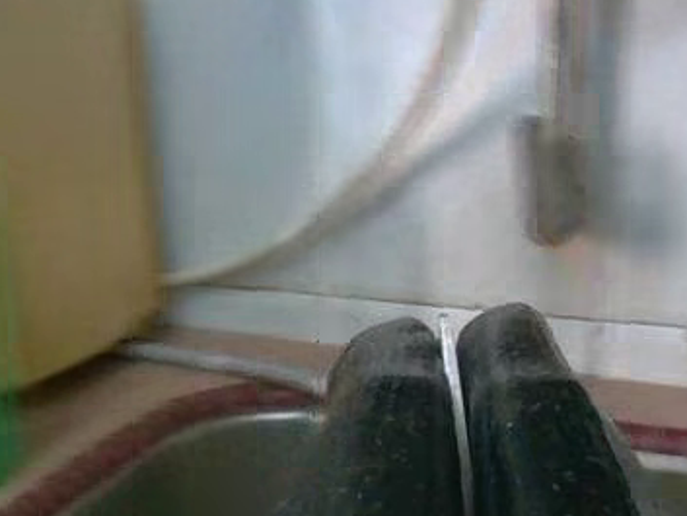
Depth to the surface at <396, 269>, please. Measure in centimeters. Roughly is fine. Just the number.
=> 52
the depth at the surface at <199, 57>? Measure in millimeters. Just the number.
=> 536
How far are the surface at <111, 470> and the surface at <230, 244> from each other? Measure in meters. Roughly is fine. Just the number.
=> 0.20
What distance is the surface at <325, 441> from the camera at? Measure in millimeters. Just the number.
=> 71
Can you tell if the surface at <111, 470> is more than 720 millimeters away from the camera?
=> No.
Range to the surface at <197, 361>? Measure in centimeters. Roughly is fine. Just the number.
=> 51
